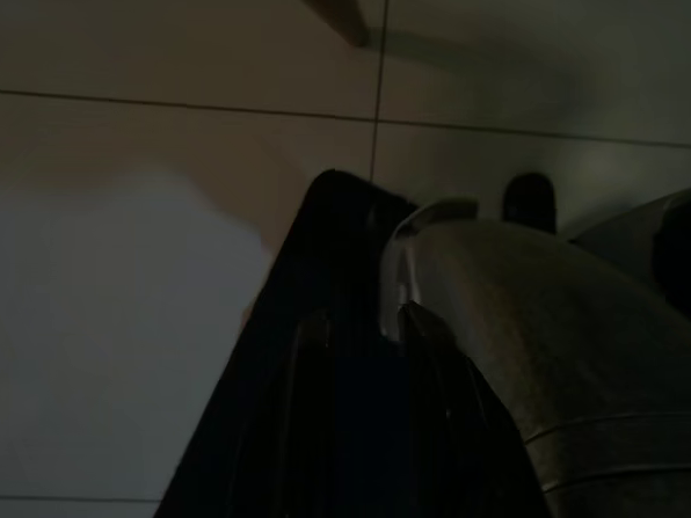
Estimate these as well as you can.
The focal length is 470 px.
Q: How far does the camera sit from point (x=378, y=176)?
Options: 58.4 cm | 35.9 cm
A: 58.4 cm
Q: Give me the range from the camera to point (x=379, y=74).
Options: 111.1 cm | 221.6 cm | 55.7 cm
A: 55.7 cm
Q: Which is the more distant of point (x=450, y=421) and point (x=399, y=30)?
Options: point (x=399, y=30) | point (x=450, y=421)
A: point (x=399, y=30)
